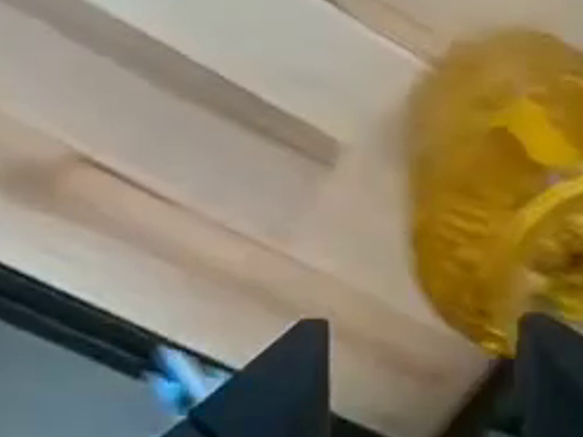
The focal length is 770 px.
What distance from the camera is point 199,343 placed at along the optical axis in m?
0.28

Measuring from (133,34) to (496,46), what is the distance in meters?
0.11

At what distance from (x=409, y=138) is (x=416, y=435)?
12.5cm

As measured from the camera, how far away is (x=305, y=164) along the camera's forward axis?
0.25m

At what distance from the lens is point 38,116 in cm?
24.5

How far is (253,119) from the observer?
0.24 m

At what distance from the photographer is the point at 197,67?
23.6 centimetres

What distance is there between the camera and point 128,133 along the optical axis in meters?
0.25

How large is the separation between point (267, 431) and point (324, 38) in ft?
0.58

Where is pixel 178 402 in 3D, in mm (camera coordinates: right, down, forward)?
(-41, 68, 285)

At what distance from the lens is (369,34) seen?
0.23 m

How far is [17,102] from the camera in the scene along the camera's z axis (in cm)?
24.3

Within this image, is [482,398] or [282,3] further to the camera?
[482,398]

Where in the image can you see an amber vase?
[572,230]

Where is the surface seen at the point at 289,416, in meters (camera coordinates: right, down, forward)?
(0.000, 0.019, 0.073)

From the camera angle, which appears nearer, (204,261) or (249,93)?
(249,93)

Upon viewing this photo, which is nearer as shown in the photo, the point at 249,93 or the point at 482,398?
the point at 249,93

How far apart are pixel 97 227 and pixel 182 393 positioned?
69 mm
